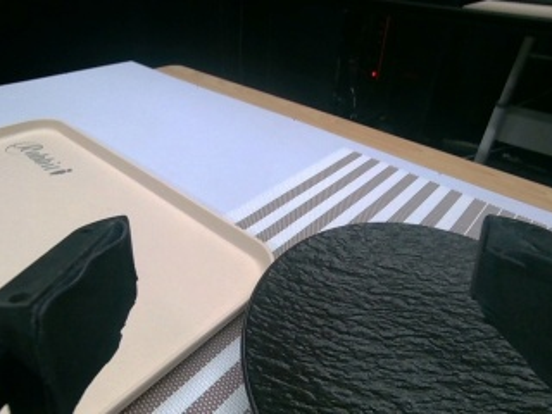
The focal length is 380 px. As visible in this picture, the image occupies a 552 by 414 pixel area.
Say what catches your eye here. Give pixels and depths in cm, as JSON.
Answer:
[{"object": "plate", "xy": [395, 318], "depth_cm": 22.9}]

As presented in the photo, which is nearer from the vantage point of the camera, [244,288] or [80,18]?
[244,288]

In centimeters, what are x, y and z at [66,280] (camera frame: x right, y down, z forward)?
(-3.6, 1.3, 6.3)

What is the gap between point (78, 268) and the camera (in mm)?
67

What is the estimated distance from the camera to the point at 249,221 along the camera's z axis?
12.48 inches

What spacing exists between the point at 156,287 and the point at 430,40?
66.78 inches

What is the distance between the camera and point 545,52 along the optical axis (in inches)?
56.68

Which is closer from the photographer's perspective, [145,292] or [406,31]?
[145,292]

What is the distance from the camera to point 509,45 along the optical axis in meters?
1.437

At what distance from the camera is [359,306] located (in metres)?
0.234

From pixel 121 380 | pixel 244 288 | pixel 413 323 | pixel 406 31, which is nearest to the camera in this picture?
pixel 121 380

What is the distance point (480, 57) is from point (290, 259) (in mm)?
1632

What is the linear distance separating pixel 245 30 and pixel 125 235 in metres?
1.588

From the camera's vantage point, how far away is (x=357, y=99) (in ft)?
6.089

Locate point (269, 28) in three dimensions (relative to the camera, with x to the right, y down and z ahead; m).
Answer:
(-0.024, -0.718, 1.503)

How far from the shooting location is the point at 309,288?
9.32 inches

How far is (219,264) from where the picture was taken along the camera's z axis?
268 millimetres

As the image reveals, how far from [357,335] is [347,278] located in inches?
1.69
